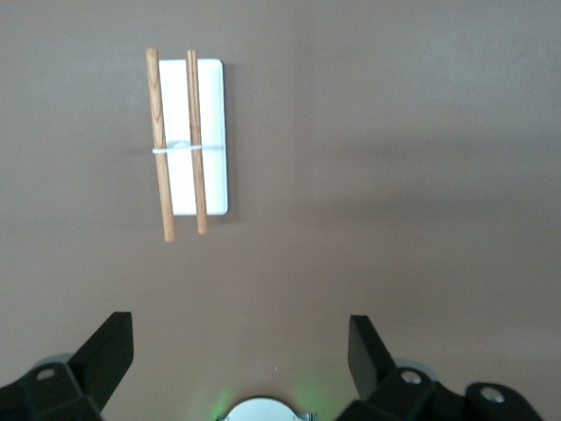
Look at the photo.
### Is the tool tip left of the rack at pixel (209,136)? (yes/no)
no

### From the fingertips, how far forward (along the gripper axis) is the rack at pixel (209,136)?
42.0 cm.

